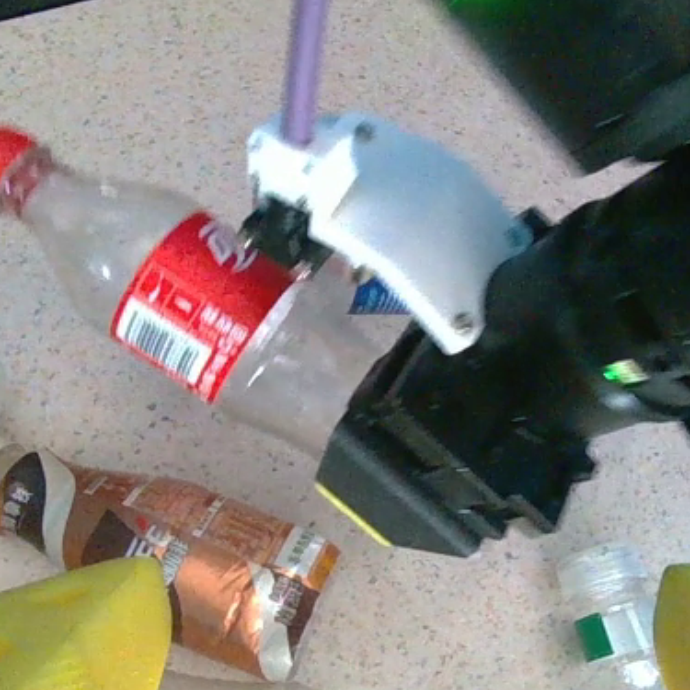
After giving the photo a quarter turn to the right, is the gripper below or above the red-capped bottle @ (155, 273)?
[a] above
[b] below
Answer: b
On the horizontal interval spanning the centers of the red cap @ (0, 146) and the red-capped bottle @ (155, 273), which end, right or left, is the red cap @ (0, 146) at?
[a] right
[b] left
Answer: b
For someone behind the camera facing the same way, is the red cap @ (0, 146) on their right-hand side?
[a] no
[b] yes
Answer: a
Reading the photo row by row from the bottom, which of the red-capped bottle @ (155, 273) or the red cap @ (0, 146) would you reach first?
[a] the red-capped bottle
[b] the red cap
Answer: a
